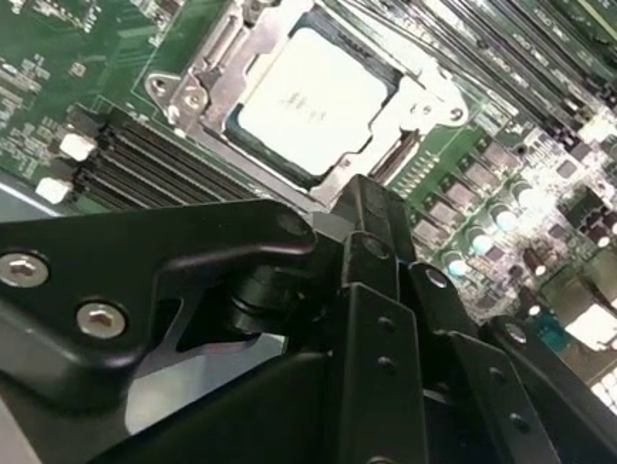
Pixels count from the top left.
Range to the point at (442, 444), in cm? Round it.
The depth is 8 cm.

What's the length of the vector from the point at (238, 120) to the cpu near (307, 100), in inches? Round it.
Straight line: 1 in.

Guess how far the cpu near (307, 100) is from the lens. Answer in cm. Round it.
About 20 cm.

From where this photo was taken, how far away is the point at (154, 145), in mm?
Roughly 214 mm from the viewpoint.

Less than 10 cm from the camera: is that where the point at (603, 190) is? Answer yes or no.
no

